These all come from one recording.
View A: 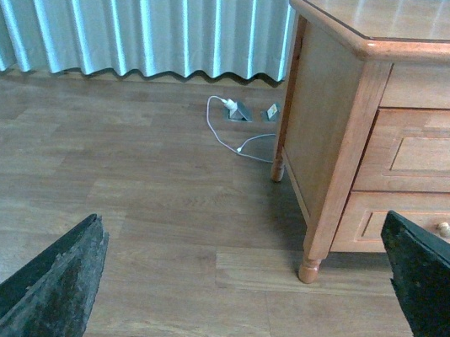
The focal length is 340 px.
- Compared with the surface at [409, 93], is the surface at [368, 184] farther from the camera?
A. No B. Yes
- B.
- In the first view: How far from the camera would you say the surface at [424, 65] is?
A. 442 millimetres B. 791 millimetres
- A.
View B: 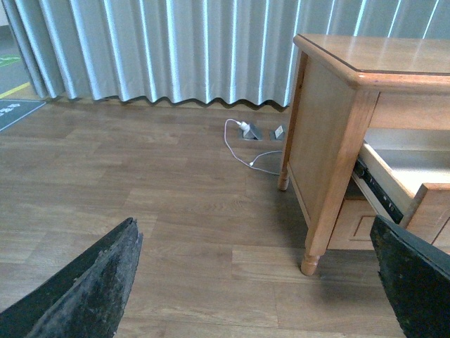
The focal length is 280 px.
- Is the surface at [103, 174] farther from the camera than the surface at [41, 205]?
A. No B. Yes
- B.
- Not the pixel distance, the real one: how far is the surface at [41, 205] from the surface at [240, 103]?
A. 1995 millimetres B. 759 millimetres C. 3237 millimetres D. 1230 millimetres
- D.
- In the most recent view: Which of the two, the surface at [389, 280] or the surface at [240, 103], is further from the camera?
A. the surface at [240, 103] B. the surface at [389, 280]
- A.
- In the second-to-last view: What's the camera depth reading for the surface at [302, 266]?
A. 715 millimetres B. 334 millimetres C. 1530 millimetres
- A.
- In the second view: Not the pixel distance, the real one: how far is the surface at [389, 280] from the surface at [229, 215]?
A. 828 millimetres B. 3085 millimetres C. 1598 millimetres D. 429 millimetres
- A.
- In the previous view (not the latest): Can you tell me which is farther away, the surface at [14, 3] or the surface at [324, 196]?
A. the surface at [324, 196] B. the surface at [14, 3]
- B.
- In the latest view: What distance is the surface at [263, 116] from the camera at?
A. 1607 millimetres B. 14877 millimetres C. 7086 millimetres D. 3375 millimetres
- A.
